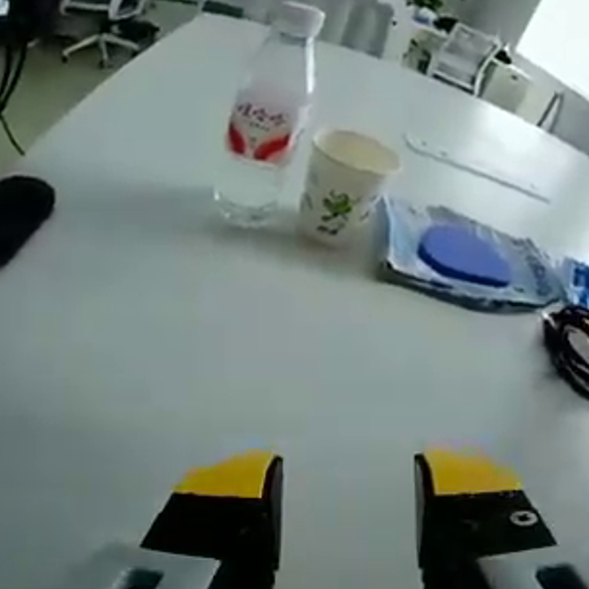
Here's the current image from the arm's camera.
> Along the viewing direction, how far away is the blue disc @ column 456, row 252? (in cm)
38.5
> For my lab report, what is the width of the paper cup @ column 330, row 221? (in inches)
2.3
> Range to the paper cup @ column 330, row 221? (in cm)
31.9
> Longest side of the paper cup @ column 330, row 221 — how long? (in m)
0.094
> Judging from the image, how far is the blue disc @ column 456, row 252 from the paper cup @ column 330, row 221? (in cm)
13.6
